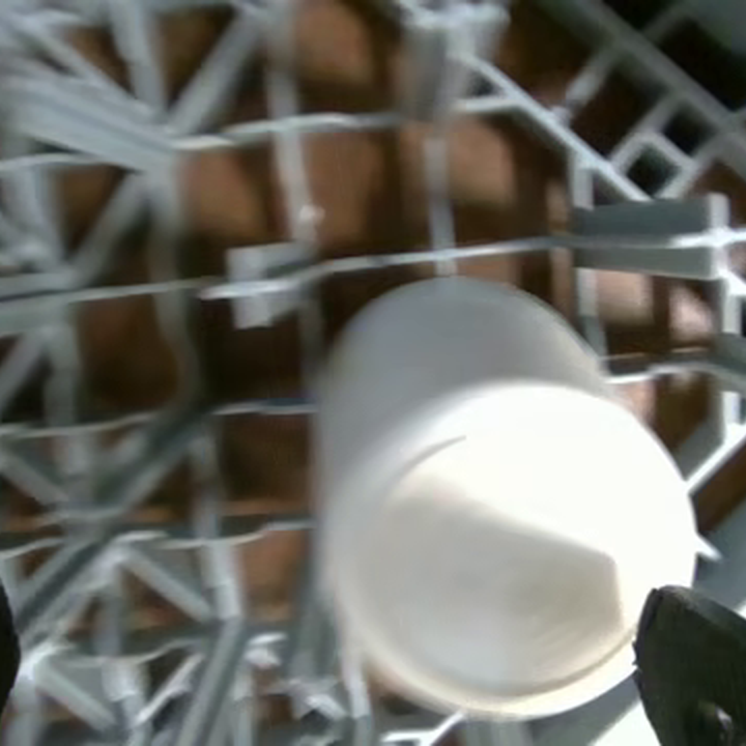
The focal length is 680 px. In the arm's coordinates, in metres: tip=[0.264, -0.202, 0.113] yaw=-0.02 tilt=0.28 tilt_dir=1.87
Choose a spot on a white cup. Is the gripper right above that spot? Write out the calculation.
White cup: at (502, 517)
Where the gripper would land: (363, 423)
Error right in the image ≈ 0.027 m
Error up in the image ≈ 0.009 m, after correcting for the viewing angle (in raw pixels, the point is below the landing spot)
Image right, in the arm's axes = (cos(yaw), sin(yaw)) = (cos(-0.02), sin(-0.02)) = (1.000, -0.020)
Image up, in the arm's axes = (-sin(yaw), cos(yaw)) = (0.020, 1.000)
Move = error right × image right + error up × image up = 0.027 × (1.000, -0.020) + 0.009 × (0.020, 1.000) = (0.027, 0.008) m
Target = tip + move = (0.264, -0.202) + (0.027, 0.008) = (0.291, -0.194) m
Distance to move = √(0.027² + 0.008²) = 0.028 m
Lined up (within 0.02 m)? 0.028 ≥ 0.02, so no
